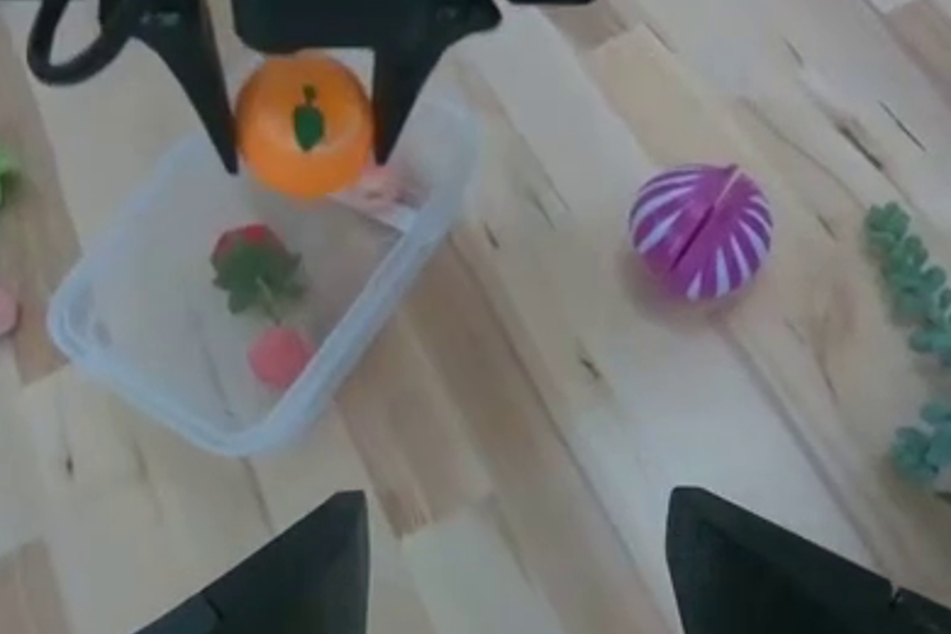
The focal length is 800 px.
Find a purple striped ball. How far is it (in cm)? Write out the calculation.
Pixel: (698, 210)
Edges: (632, 232), (769, 232)
Apparent size = 769 - 632 = 137 px
Real size ≈ 5.1 cm
Depth = focal length × real size / apparent size = 800 × 5.1 / 137 = 29.8 cm
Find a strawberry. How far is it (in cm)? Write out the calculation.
Pixel: (281, 352)
Edges: (258, 377), (301, 334)
Apparent size = √((301 - 258)² + (377 - 334)²) = 61 px
Real size ≈ 2.6 cm
Depth = focal length × real size / apparent size = 800 × 2.6 / 61 = 34.1 cm
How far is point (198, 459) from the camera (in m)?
0.344
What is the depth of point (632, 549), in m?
0.301
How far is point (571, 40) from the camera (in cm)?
39.3
